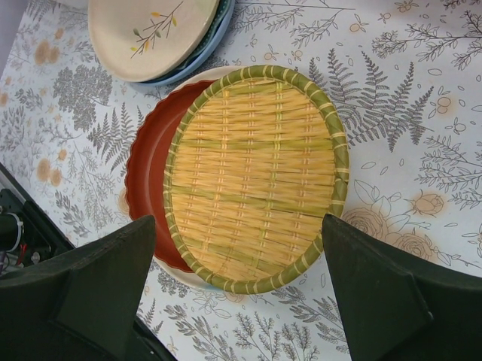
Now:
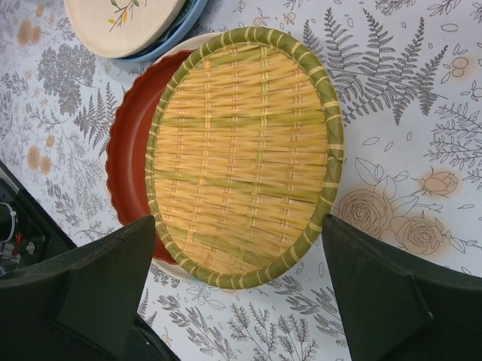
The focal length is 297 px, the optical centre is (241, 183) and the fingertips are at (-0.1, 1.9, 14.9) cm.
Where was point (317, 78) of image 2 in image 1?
[326, 112]
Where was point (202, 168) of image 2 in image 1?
[218, 184]
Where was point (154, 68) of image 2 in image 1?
[176, 94]
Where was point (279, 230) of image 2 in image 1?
[291, 241]
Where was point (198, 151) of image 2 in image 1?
[214, 169]
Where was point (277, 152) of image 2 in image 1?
[289, 173]
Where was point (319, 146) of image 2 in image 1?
[327, 169]
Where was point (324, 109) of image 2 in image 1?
[332, 138]
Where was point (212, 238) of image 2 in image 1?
[227, 249]
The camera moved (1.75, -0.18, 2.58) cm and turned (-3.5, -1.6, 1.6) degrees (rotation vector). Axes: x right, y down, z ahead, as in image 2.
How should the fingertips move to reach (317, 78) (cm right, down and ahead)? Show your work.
In image 1: (326, 112)
Lens distortion: small
With the camera's turn undone = (326, 112) rotated by (3.5, 1.6, -1.6) degrees = (334, 89)
Disparity in x = 334 - 317 = 17 px
Pixels from centre = 334 - 241 = 93 px
Depth = (focal length * move right - pixels from centre * move ahead) / disparity = (297 * 1.75 - 93 * 2.58) / 17 = (519.75 - 239.94) / 17 = 279.81 / 17 = 16.5 cm
Right of the camera = (x - centre x) * depth / focal length = (317 - 241) * 16.5 / 297 = 4.2 cm
Down from the camera = (y - centre y) * depth / focal length = (78 - 183) * 16.5 / 297 = -5.8 cm
From the fingertips = (right, down, depth) - fingertips = (4.2, -5.8, 16.5) - (-0.1, 1.9, 14.9) = (4.3, -7.7, 1.6) cm
Between the fingers? no
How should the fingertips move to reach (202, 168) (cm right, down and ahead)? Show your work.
In image 1: (218, 184)
Lens distortion: small
With the camera's turn undone = (218, 184) rotated by (3.5, 1.6, -1.6) degrees = (226, 166)
Disparity in x = 226 - 202 = 24 px
Pixels from centre = 226 - 241 = -15 px
Depth = (focal length * move right - pixels from centre * move ahead) / disparity = (297 * 1.75 - (-15) * 2.58) / 24 = (519.75 - (-38.7)) / 24 = 558.45 / 24 = 23.3 cm
Right of the camera = (x - centre x) * depth / focal length = (202 - 241) * 23.3 / 297 = -3.1 cm
Down from the camera = (y - centre y) * depth / focal length = (168 - 183) * 23.3 / 297 = -1.2 cm
From the fingertips = (right, down, depth) - fingertips = (-3.1, -1.2, 23.3) - (-0.1, 1.9, 14.9) = (-3.0, -3.1, 8.4) cm
Between the fingers? no
